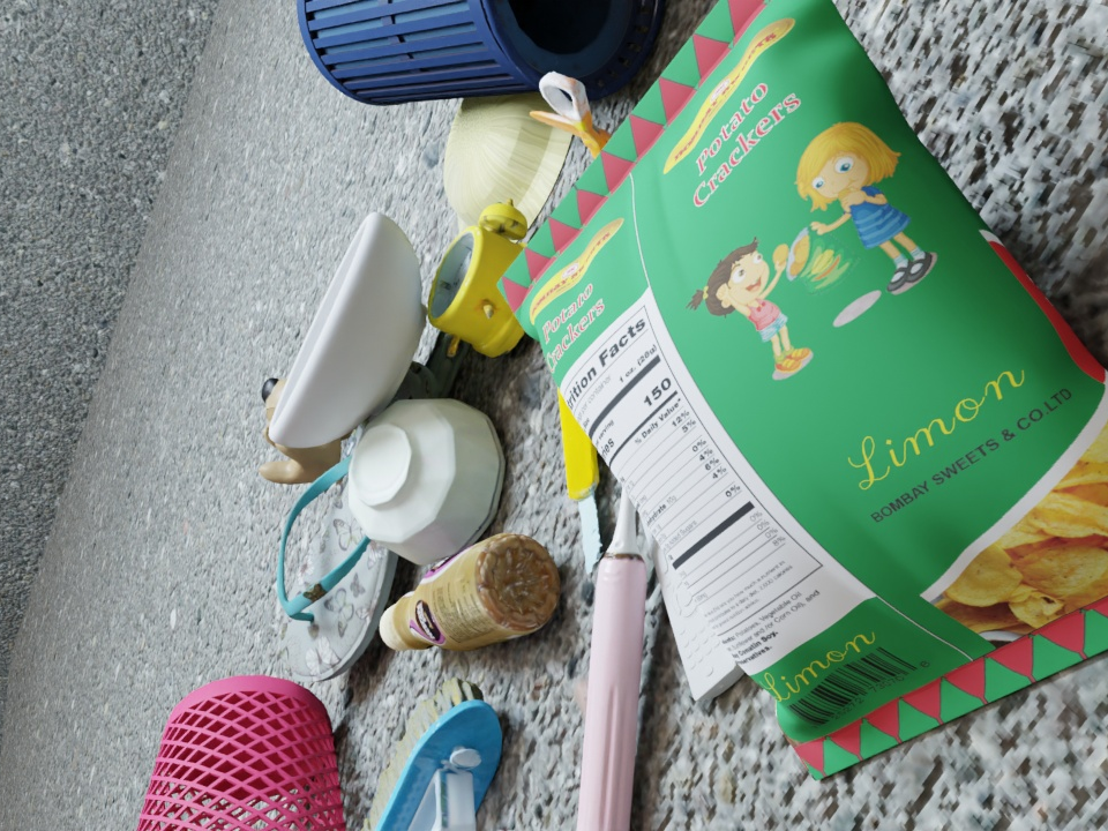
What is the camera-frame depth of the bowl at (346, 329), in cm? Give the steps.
Edge pixels: (400, 227), (290, 447)
True size across the view ≈ 17.5 cm
Size in the image = sqrt((400 - 290)^2 + (447 - 227)^2) = 246 px
Focal length ≈ 1060 px
Depth = focal length * true size / size in the image = 1060 * 17.5 / 246 = 75.4 cm
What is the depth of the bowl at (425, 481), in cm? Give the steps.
Edge pixels: (425, 398), (425, 565)
True size across the view ≈ 11.2 cm
Size in the image = 565 - 398 = 167 px
Depth = focal length * true size / size in the image = 1060 * 11.2 / 167 = 71.1 cm
